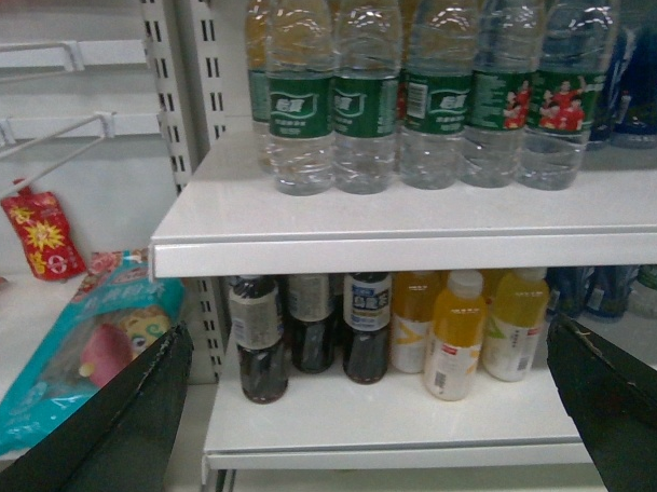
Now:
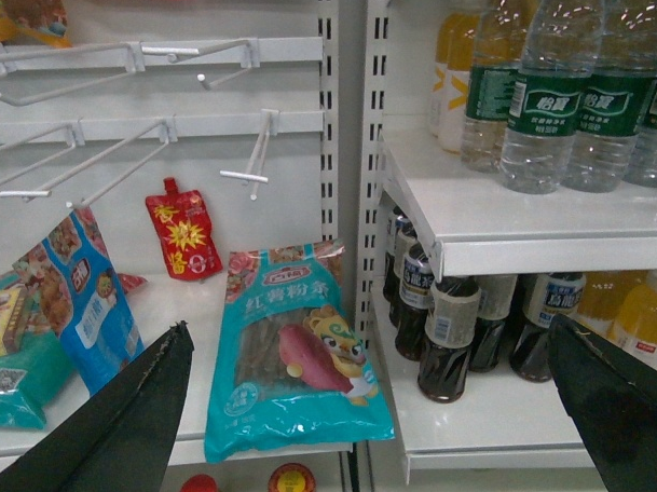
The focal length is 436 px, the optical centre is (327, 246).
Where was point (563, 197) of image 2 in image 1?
[322, 199]
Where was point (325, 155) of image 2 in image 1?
[175, 157]
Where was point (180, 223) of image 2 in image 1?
[38, 224]
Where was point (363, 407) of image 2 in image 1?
hidden
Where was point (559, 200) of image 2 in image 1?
[315, 201]
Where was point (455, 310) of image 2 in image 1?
[245, 311]
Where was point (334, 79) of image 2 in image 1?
[172, 81]
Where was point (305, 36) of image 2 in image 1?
[128, 38]
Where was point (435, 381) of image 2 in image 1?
[248, 382]
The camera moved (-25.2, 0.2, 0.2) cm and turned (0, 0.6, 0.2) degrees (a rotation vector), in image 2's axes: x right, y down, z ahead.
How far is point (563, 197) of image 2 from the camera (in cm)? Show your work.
Same point in image 1: (322, 199)
Lens distortion: small
With the camera's turn undone = (322, 199) rotated by (0, -0.6, -0.2) degrees = (317, 199)
Disparity in x = 317 - 563 = -246 px
Pixels from centre = 317 - 327 = -10 px
Depth = (focal length * move right - pixels from centre * move ahead) / disparity = (436 * (-25.2) - (-10) * 0.2) / (-246) = (-10987.2 - (-2)) / (-246) = -10985.2 / (-246) = 44.7 cm
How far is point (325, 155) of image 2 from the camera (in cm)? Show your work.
Same point in image 1: (175, 157)
Lens distortion: small
With the camera's turn undone = (175, 157) rotated by (0, -0.6, -0.2) degrees = (170, 157)
Disparity in x = 170 - 325 = -155 px
Pixels from centre = 170 - 327 = -157 px
Depth = (focal length * move right - pixels from centre * move ahead) / disparity = (436 * (-25.2) - (-157) * 0.2) / (-155) = (-10987.2 - (-31.4)) / (-155) = -10955.8 / (-155) = 70.7 cm
